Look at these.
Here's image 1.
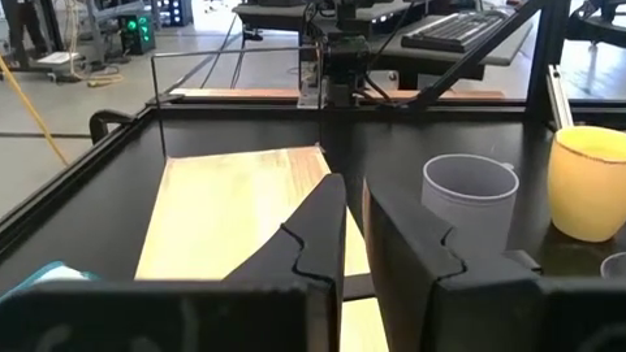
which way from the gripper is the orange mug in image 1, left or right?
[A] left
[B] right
B

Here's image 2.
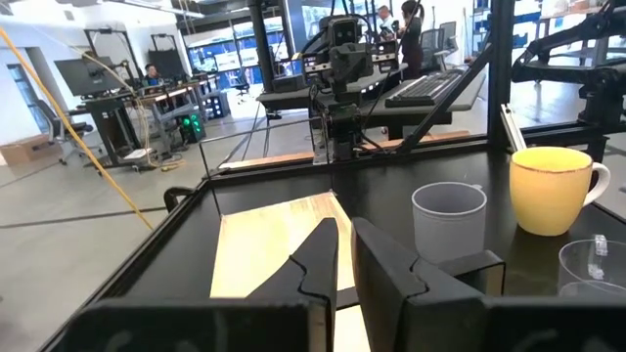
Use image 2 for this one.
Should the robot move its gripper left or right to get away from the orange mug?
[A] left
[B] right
A

